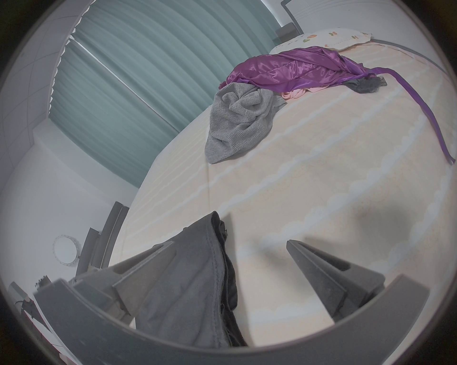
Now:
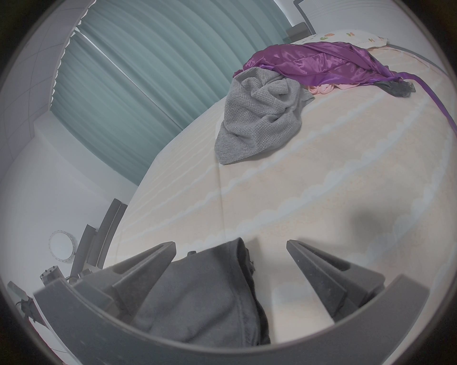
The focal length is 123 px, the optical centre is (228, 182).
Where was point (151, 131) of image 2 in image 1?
[149, 134]
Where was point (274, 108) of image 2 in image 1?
[246, 117]
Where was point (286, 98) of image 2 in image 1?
[259, 107]
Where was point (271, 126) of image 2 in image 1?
[242, 132]
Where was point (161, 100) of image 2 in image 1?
[157, 105]
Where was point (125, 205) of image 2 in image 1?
[126, 207]
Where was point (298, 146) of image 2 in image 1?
[265, 146]
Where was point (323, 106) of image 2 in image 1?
[292, 110]
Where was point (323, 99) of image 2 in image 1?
[294, 103]
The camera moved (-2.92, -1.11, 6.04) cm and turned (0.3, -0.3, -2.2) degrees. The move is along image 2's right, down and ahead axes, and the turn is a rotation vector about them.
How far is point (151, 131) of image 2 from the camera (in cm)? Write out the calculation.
Match in image 1: (149, 134)
Lens distortion: too large to triangulate
Estimated depth: about 141.7 cm
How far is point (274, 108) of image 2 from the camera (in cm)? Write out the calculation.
Match in image 1: (246, 117)
Lens distortion: too large to triangulate
Estimated depth: about 16.4 cm
